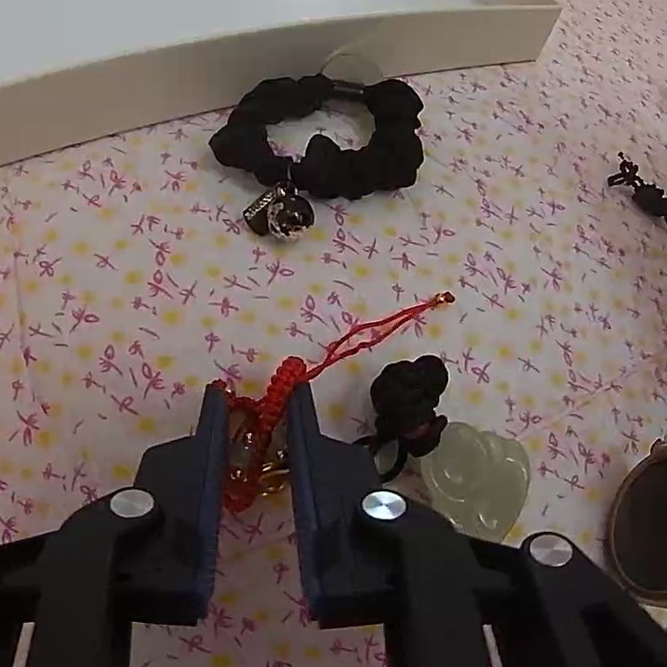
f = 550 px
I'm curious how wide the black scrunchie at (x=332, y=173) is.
6.6cm
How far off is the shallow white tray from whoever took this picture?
21.3cm
